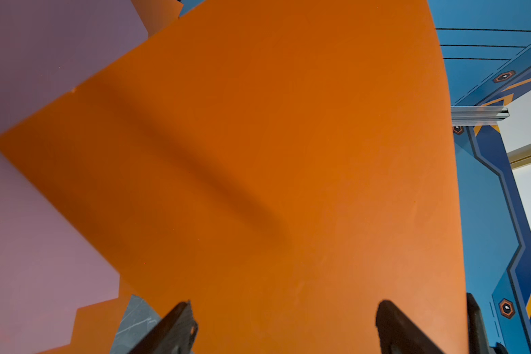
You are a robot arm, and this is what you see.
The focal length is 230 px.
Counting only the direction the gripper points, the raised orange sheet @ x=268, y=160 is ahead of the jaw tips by 0.074 m.
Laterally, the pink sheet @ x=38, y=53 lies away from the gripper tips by 0.162 m left.
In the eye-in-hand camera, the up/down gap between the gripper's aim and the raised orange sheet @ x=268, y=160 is 0.034 m up.
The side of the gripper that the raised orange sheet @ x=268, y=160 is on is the left.
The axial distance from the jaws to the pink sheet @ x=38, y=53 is 0.107 m.
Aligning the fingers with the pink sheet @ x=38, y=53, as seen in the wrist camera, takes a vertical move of 0.092 m up.
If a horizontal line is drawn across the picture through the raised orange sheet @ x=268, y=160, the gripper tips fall below it.
